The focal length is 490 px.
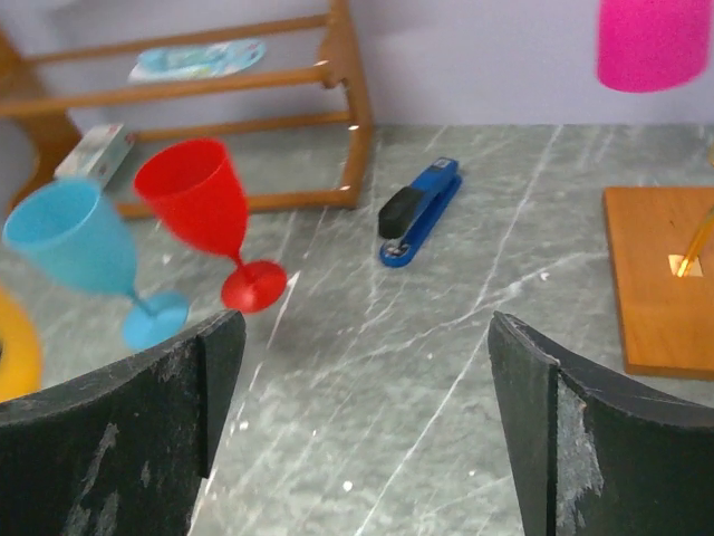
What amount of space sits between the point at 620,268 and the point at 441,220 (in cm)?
19.4

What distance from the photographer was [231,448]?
42.6 centimetres

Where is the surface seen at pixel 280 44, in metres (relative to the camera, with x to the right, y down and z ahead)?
(-0.089, -0.262, 0.569)

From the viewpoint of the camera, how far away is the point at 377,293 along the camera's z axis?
1.643 ft

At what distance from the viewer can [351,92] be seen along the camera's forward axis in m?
0.583

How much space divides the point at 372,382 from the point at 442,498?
0.377 ft

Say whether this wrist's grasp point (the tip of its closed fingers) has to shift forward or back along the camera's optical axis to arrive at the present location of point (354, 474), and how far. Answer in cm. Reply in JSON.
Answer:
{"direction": "forward", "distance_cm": 23.8}

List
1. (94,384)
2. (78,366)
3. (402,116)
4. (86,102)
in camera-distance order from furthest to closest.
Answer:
(402,116) > (86,102) > (78,366) > (94,384)

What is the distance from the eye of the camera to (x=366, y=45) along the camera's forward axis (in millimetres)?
613

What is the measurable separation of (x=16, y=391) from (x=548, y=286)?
0.431m

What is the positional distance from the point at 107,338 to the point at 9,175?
40.9cm

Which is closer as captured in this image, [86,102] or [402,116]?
[86,102]

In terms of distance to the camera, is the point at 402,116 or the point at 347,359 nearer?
the point at 347,359

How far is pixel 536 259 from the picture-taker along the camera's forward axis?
1.587 ft

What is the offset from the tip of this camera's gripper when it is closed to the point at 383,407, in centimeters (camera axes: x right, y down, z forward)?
(2.0, 10.2, 26.9)

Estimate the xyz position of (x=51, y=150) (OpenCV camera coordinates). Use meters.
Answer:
(-0.453, -0.175, 0.741)

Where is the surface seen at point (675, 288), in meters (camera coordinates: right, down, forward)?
(0.279, 0.018, 0.406)

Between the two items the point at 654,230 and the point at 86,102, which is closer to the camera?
the point at 654,230

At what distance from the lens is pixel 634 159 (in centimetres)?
54.5

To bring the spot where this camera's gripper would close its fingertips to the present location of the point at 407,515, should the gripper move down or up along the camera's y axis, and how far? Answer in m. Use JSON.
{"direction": "down", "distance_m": 0.167}

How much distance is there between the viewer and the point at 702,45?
1.104 feet

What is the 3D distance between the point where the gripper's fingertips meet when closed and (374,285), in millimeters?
358

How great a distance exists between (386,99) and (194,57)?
247mm

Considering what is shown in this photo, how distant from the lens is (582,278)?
457 mm

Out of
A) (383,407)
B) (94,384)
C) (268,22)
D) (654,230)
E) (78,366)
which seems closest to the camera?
(94,384)

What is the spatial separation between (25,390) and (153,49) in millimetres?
470

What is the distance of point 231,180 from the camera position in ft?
1.400
